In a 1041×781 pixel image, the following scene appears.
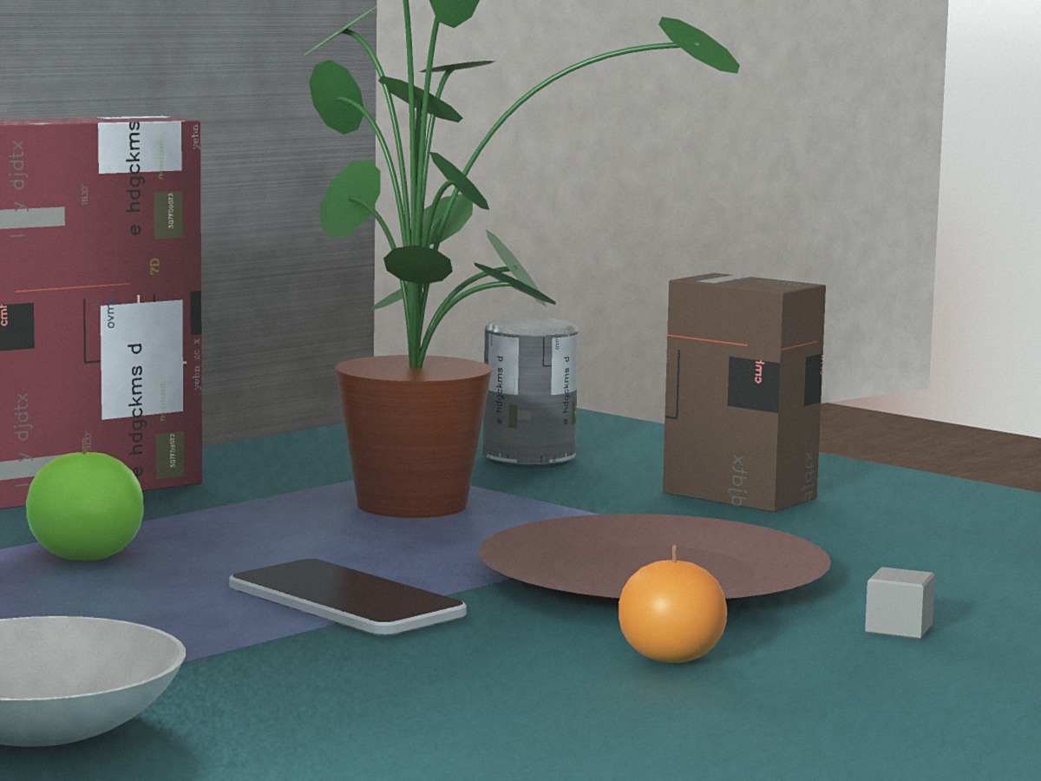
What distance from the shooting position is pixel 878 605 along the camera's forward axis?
1.38 m

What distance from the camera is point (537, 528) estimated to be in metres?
1.57

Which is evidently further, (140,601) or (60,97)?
(60,97)

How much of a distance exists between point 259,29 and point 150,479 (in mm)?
555

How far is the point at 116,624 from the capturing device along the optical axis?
1.25 meters

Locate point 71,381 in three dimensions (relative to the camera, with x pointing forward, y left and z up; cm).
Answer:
(167.6, 32.2, 0.7)

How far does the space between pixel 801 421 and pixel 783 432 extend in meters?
0.03

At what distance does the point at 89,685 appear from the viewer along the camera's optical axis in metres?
1.23

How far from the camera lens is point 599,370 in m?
6.16

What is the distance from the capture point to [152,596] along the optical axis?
1.44 m

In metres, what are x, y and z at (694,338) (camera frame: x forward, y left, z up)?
(1.718, -0.128, 0.038)

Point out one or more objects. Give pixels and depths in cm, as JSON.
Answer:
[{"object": "cube", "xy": [900, 602], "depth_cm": 137.5}, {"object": "can", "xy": [531, 392], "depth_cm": 181.6}]

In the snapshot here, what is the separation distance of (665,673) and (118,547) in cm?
40.2

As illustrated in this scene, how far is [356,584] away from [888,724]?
0.37m

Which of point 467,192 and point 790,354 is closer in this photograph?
point 467,192

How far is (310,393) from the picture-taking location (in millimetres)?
2223

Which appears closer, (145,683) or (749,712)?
(145,683)

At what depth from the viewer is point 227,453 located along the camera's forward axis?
1.86m
